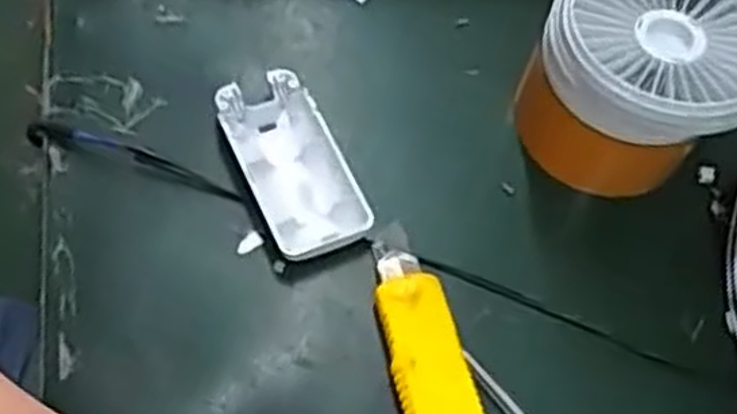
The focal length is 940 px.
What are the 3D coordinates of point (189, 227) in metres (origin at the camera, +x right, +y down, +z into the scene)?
(-0.082, 0.010, 0.431)

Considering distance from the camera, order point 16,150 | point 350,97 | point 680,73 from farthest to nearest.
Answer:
1. point 16,150
2. point 350,97
3. point 680,73

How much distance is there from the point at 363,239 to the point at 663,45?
0.494 ft

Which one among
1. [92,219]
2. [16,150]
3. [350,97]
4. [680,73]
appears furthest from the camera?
[16,150]

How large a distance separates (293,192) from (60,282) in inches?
4.41

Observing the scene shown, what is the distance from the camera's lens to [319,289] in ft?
1.394

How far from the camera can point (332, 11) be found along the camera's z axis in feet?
1.658

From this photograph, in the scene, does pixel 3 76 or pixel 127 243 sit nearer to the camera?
pixel 127 243

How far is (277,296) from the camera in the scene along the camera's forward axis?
421 millimetres

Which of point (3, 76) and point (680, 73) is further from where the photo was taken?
point (3, 76)

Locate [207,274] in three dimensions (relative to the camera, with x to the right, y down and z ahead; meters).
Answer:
(-0.073, 0.031, 0.421)

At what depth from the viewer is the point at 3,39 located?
1.392 metres

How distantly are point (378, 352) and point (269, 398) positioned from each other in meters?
0.052

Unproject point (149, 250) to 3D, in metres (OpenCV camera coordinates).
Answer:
(-0.100, 0.020, 0.426)

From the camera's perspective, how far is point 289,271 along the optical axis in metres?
0.427

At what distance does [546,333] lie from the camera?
428mm

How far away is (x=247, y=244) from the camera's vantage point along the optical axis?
427 mm

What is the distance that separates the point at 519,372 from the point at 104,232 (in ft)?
0.658

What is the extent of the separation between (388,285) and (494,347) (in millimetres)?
61

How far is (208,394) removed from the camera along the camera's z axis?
1.285ft

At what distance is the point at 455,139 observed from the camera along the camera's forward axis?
481 millimetres

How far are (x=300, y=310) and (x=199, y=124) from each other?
4.11 inches
